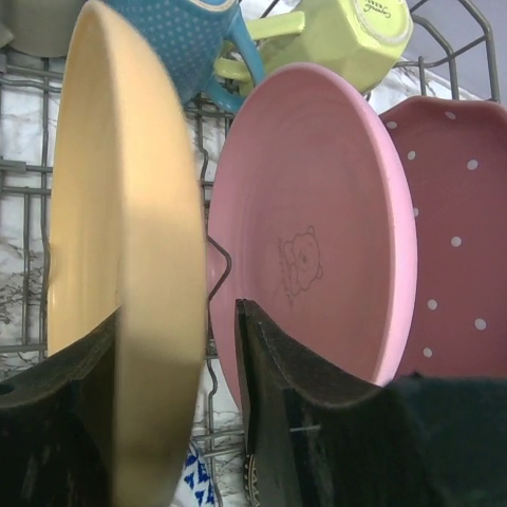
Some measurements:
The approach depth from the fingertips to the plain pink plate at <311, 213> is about 8.1 cm.
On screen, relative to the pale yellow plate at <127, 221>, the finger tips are lower.
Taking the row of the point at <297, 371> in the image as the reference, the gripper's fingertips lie above it.
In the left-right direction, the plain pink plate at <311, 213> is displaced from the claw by 6.3 cm to the right.
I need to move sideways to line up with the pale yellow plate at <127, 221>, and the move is 1.2 cm to the left.
